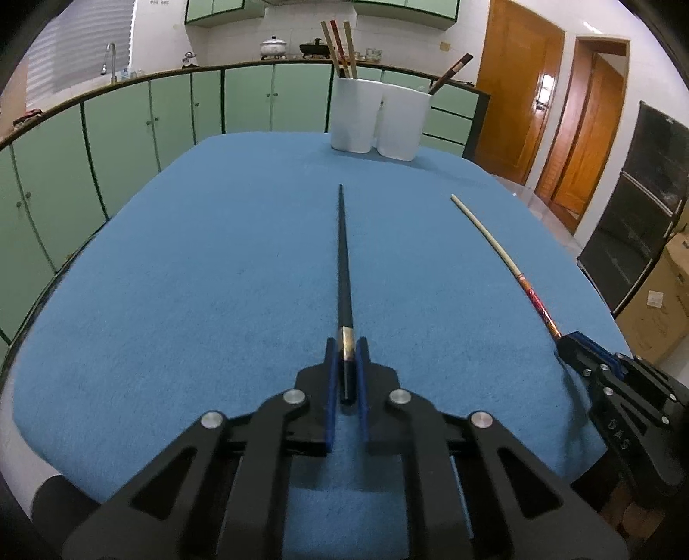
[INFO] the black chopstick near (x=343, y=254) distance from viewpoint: 18.9 centimetres
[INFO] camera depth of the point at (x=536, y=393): 12.3 centimetres
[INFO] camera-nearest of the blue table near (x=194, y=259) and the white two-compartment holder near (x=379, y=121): the blue table
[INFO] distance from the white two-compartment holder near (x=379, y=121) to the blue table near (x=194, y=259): 34.0 centimetres
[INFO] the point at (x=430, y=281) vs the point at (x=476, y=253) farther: the point at (x=476, y=253)
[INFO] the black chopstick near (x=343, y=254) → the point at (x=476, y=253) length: 12.6 centimetres
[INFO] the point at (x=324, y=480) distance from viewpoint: 8.8 centimetres
